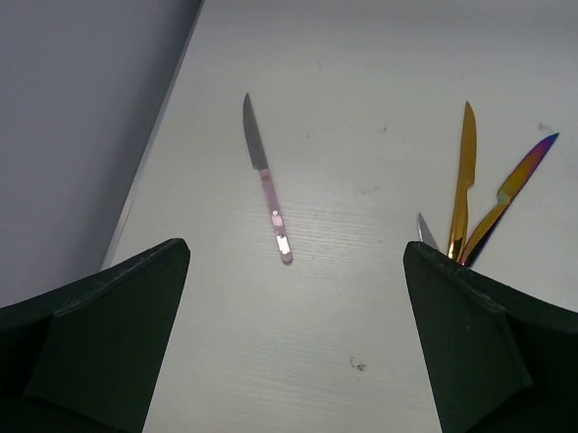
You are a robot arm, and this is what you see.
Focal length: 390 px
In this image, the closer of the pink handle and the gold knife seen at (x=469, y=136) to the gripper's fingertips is the pink handle.
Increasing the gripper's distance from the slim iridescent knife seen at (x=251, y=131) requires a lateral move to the right.
